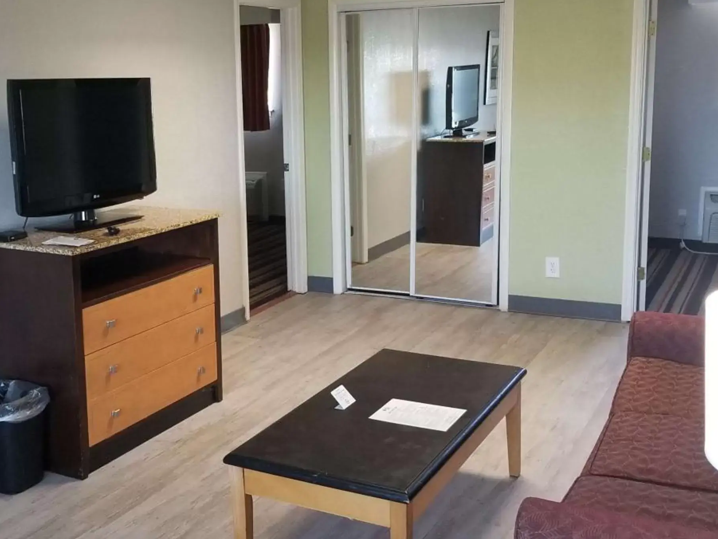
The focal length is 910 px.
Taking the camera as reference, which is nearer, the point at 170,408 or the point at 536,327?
the point at 170,408

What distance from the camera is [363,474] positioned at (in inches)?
99.9

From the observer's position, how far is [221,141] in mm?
5194

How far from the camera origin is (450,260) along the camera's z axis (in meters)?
6.49

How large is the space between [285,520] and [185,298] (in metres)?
1.17

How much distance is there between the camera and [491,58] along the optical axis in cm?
567

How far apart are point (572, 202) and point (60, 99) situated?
317 centimetres

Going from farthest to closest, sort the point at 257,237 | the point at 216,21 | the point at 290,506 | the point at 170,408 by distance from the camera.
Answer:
the point at 257,237, the point at 216,21, the point at 170,408, the point at 290,506

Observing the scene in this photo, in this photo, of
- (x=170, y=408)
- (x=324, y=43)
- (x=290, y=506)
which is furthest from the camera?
(x=324, y=43)

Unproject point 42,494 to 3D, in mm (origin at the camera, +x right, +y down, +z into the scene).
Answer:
(-1178, 839, 3332)

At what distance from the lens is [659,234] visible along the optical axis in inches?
297

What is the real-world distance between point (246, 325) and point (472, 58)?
2198 millimetres

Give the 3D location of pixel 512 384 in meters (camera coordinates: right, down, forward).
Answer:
(0.53, 0.40, 3.28)

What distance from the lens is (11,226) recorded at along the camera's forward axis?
371 cm

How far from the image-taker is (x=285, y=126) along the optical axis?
6.10m

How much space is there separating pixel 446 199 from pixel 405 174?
1.15 ft

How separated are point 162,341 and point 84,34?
1.46 m

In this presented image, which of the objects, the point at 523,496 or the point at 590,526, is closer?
the point at 590,526

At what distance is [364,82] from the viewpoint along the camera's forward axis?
603 cm

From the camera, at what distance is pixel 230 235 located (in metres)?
5.39

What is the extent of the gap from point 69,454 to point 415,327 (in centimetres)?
250

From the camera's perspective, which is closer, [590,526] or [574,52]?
[590,526]

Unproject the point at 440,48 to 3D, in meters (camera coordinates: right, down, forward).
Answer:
(0.51, -1.40, 5.82)
